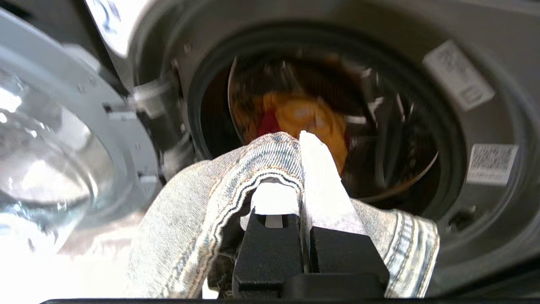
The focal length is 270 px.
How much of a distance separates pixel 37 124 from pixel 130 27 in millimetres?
205

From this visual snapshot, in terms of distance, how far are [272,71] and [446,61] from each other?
0.60m

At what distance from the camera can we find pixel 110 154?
447mm

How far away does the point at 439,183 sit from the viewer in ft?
1.29

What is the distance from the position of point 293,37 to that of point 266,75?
513 millimetres

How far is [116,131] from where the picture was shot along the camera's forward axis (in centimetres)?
41.7

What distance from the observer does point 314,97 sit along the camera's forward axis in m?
0.82

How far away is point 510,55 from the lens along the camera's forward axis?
0.20 meters

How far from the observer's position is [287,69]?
0.84m

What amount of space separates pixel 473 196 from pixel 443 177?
0.152ft

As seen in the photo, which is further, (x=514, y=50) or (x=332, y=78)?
(x=332, y=78)

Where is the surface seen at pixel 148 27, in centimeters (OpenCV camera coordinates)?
(-14.1, -14.4, 31.5)

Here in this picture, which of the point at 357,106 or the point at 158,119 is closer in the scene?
the point at 158,119

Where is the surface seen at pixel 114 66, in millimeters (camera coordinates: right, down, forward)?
(-223, -122, 388)

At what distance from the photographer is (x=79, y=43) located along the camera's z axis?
14.82 inches

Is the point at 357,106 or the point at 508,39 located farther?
the point at 357,106

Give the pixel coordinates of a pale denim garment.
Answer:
(202, 202)

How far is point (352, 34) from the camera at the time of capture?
282 millimetres
